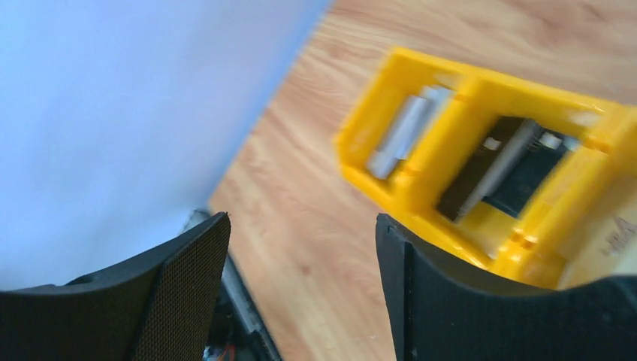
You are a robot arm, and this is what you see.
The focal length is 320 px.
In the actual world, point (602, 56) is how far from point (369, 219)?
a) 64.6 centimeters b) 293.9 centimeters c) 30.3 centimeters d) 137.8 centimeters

c) 30.3 centimeters

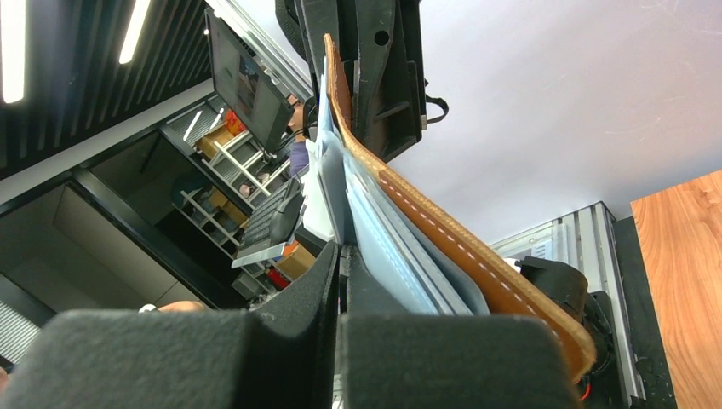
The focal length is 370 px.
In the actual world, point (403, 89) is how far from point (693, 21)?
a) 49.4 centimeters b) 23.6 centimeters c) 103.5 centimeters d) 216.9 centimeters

a) 49.4 centimeters

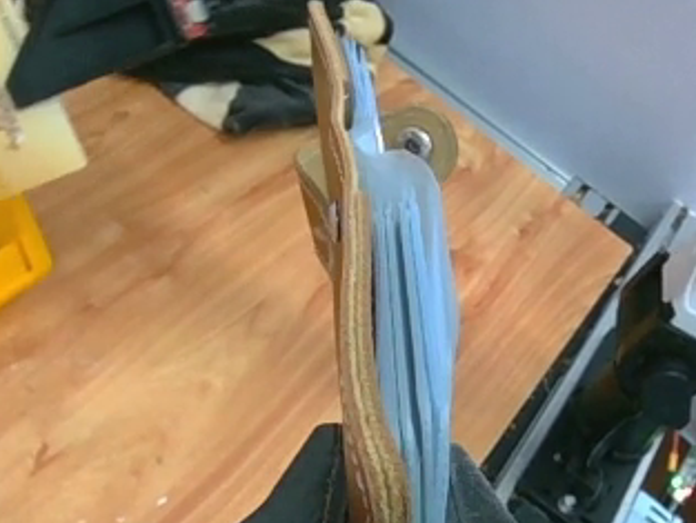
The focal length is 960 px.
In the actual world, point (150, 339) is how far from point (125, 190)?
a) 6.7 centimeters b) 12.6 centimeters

b) 12.6 centimeters

